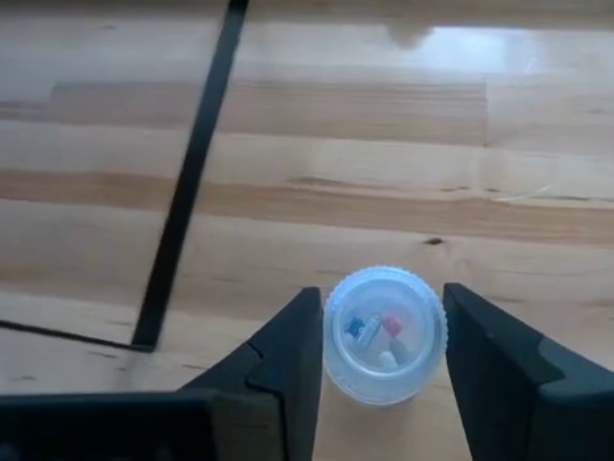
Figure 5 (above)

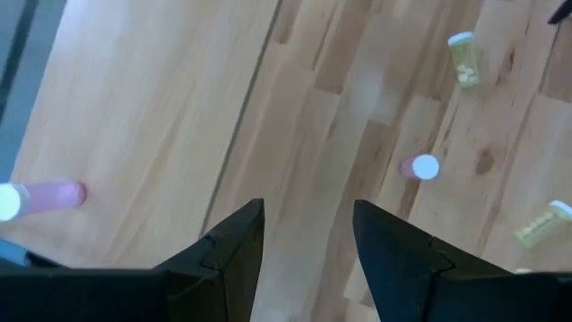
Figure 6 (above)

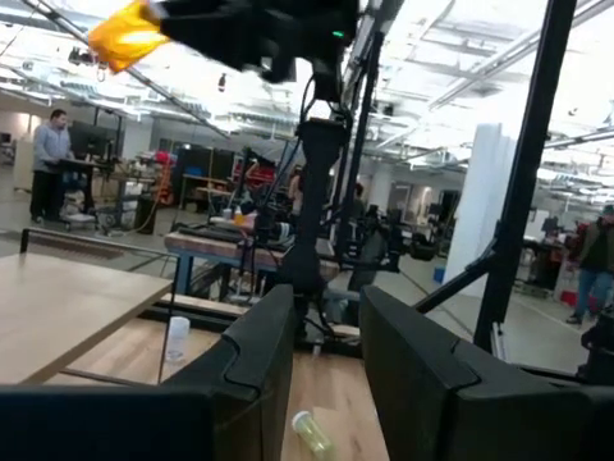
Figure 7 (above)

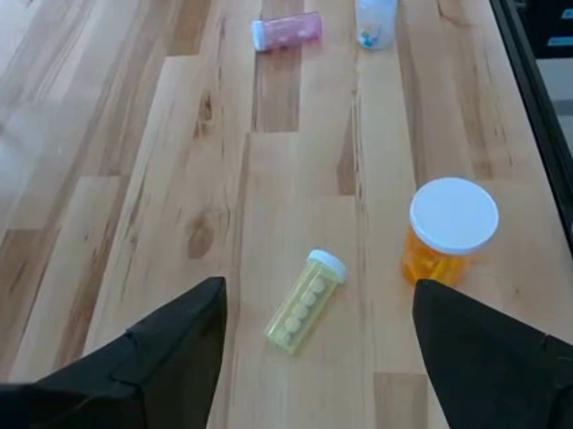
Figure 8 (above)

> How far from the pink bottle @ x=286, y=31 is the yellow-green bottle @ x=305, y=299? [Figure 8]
25.6cm
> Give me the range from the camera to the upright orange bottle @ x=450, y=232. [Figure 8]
22.7cm
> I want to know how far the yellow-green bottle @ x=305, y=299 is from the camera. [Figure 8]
28.3cm
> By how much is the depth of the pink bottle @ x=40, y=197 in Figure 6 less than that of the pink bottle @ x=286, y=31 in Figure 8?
19.0cm
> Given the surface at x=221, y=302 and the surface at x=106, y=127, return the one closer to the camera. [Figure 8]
the surface at x=221, y=302
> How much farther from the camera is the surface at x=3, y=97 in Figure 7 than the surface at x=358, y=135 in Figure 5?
446.7cm
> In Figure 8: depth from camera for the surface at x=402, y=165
33.3cm
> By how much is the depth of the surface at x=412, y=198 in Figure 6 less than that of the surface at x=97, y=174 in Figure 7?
442.3cm
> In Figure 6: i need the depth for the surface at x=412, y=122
36.6cm
